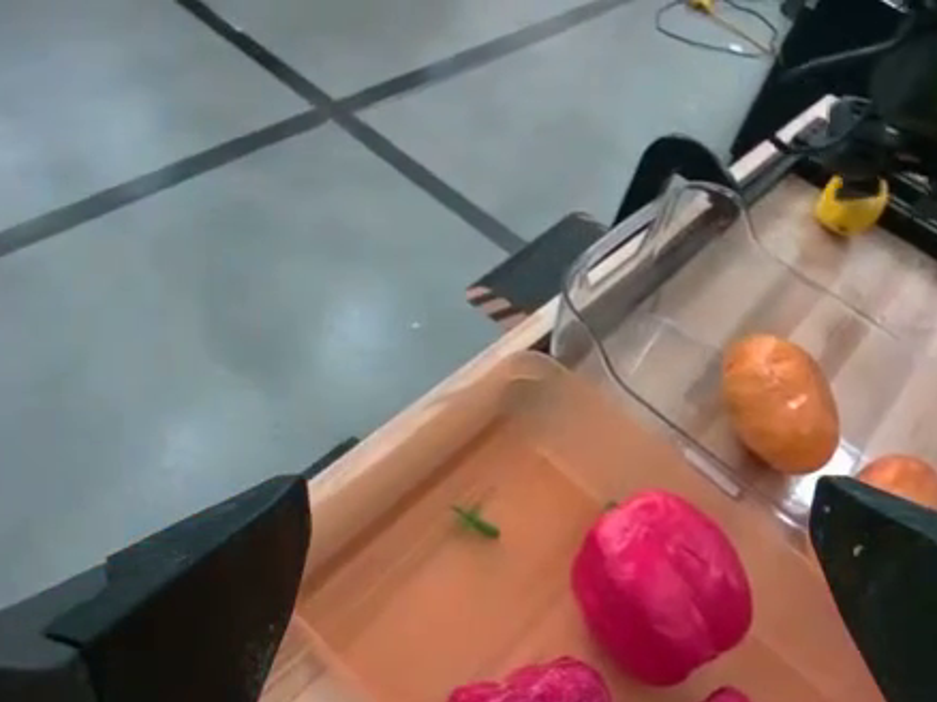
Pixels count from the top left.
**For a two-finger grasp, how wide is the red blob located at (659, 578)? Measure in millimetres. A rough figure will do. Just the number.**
78

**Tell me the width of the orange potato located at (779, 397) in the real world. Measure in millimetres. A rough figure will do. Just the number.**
58

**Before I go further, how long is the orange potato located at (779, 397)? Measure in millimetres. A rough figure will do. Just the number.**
89

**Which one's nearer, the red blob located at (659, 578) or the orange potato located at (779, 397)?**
red blob

